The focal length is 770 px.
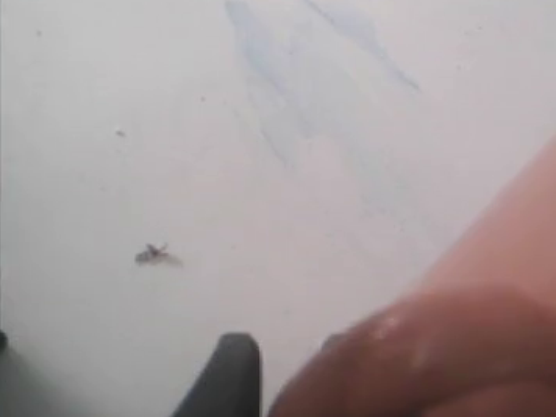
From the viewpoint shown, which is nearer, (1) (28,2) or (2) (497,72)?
(1) (28,2)

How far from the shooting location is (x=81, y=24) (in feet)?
0.762

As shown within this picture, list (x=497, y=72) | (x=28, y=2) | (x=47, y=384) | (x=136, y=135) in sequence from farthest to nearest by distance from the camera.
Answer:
(x=497, y=72) > (x=28, y=2) > (x=136, y=135) > (x=47, y=384)

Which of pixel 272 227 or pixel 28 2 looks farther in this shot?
pixel 28 2

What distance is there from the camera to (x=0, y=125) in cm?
19.9

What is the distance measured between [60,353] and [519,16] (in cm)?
21.7

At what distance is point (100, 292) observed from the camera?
17.4cm

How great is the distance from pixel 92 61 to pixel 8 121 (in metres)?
0.034

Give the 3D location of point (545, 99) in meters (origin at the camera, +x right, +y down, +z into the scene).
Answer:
(0.092, -0.037, 0.262)

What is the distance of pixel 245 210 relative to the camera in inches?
7.83

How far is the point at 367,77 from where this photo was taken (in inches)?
9.73

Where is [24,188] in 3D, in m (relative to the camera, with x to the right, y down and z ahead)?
(-0.061, -0.005, 0.188)

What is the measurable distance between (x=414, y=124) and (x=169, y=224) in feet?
0.292

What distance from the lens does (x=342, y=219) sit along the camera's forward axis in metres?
0.205

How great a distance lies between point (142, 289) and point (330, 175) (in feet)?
0.214

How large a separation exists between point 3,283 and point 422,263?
102 millimetres

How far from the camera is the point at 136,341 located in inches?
6.60

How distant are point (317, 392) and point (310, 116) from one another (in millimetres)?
149

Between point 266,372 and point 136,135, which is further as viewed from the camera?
point 136,135

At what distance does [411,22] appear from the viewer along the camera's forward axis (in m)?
0.274

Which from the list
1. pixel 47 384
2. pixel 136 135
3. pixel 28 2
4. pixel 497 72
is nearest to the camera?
pixel 47 384

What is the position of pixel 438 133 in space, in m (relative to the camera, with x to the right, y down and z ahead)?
(0.050, -0.023, 0.237)

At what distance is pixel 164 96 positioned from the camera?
0.220 meters
